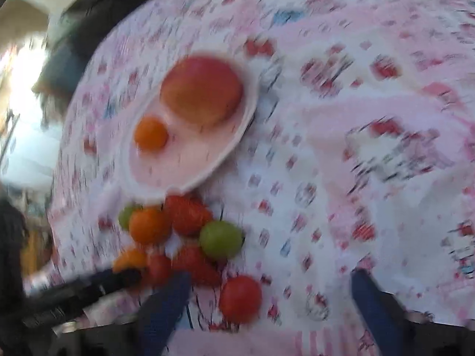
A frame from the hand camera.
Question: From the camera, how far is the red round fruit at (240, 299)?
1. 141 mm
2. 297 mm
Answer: 1. 141 mm

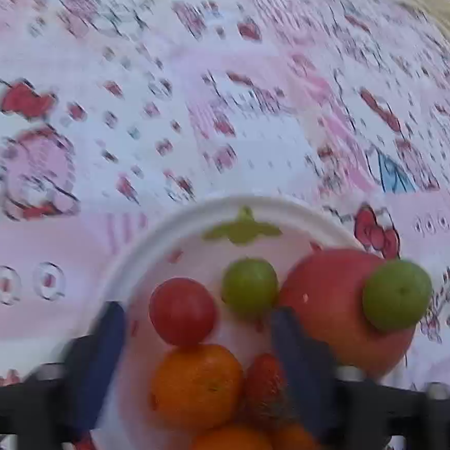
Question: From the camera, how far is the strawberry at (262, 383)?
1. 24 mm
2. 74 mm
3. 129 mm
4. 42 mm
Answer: 3. 129 mm

